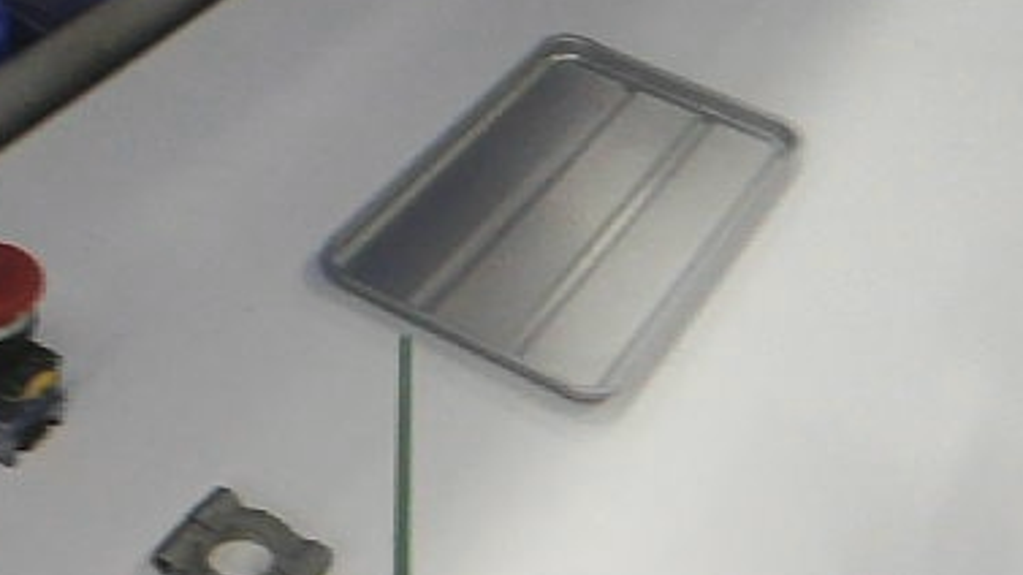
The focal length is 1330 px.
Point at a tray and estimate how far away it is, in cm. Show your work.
Location: (565, 229)
Opposite edges: (436, 144), (714, 278)
Span in pixels = √((714 - 436)² + (278 - 144)²) = 309 px
True span ≈ 14.7 cm
Depth = focal length × true span / span in pixels = 1330 × 14.7 / 309 = 63.3 cm
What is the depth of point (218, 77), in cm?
66.7
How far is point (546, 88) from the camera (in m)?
0.687
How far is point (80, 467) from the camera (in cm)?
49.6
